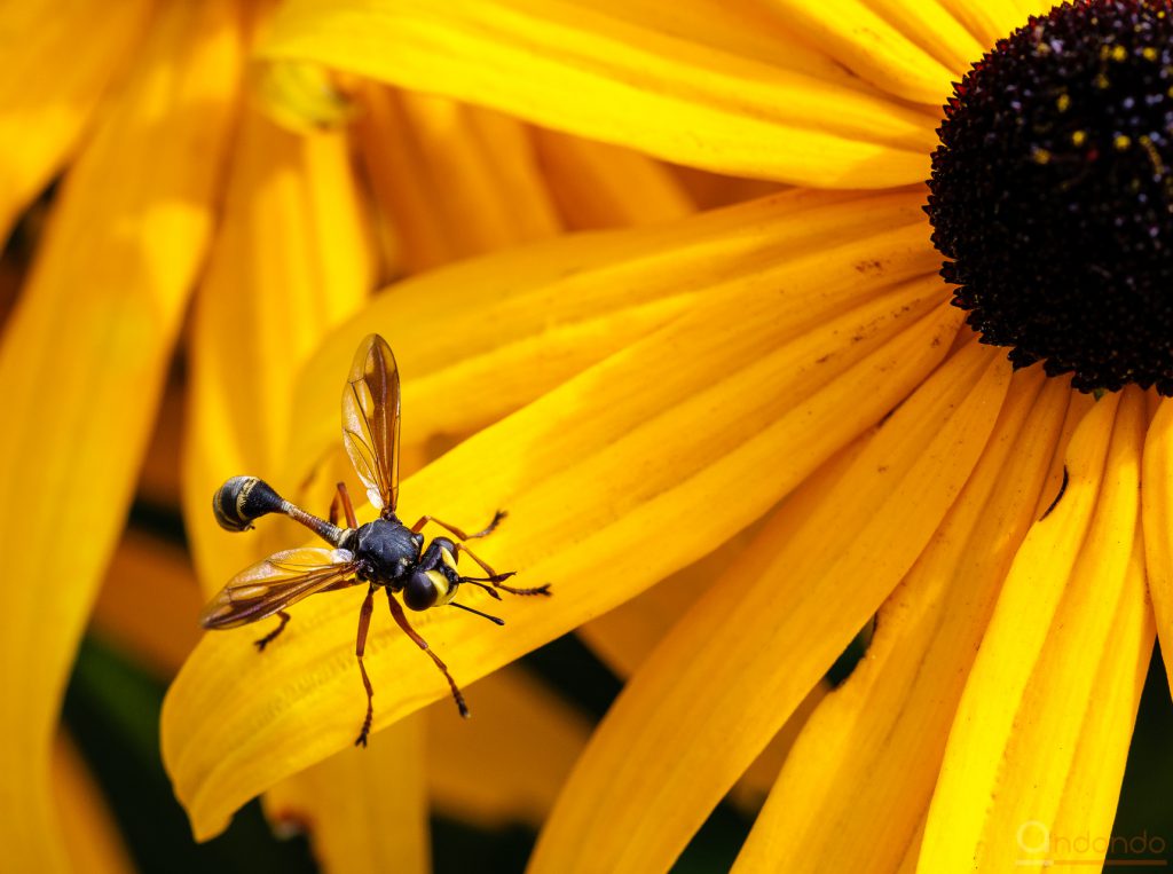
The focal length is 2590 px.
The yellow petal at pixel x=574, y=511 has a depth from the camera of 4.0 inches.
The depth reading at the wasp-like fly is 4.3 inches.
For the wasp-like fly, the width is 0.6 inches.
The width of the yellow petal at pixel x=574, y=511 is 0.4 inches.
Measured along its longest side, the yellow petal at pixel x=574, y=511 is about 1.4 inches.
